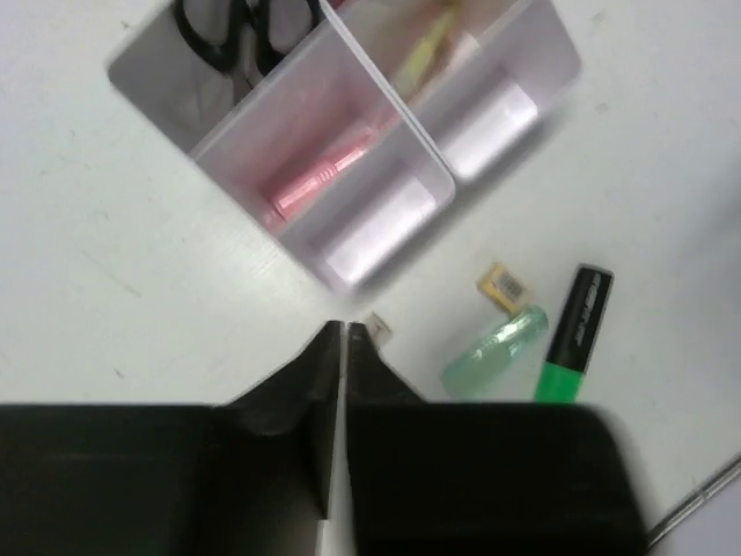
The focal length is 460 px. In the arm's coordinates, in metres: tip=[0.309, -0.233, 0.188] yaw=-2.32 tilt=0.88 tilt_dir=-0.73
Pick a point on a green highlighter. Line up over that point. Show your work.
Green highlighter: at (574, 336)
Where the gripper would land: (363, 304)
Gap right in the picture ~ 0.144 m
Gap up in the picture ~ -0.021 m
Picture right, in the arm's axes = (cos(yaw), sin(yaw)) = (cos(-2.32), sin(-2.32)) = (-0.681, -0.732)
Picture up, in the arm's axes = (-sin(yaw), cos(yaw)) = (0.732, -0.681)
Move = gap right * picture right + gap up * picture up = 0.144 * (-0.681, -0.732) + (-0.021) * (0.732, -0.681) = (-0.113, -0.091) m
Goal = tip + move = (0.309, -0.233) + (-0.113, -0.091) = (0.196, -0.324) m
Length of the move = sqrt((-0.113)**2 + (-0.091)**2) = 0.145 m
Lined up before the move (within 0.02 m)? 0.145 >= 0.02, so no
